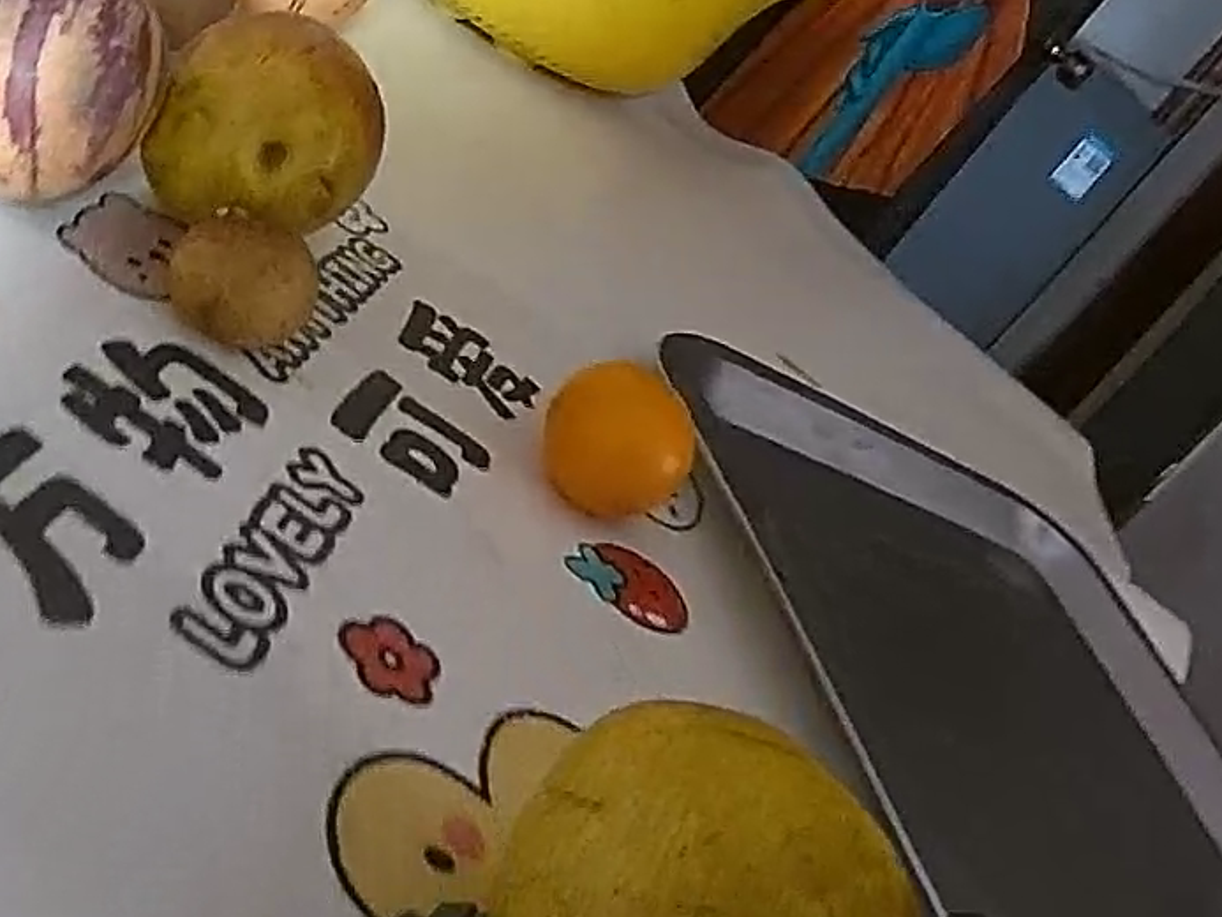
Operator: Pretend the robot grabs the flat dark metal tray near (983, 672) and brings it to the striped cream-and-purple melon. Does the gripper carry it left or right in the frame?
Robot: left
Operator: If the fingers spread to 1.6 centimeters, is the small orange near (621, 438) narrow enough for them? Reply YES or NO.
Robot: NO
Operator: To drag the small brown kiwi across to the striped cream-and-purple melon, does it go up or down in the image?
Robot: up
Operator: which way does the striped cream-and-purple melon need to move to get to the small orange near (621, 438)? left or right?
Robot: right
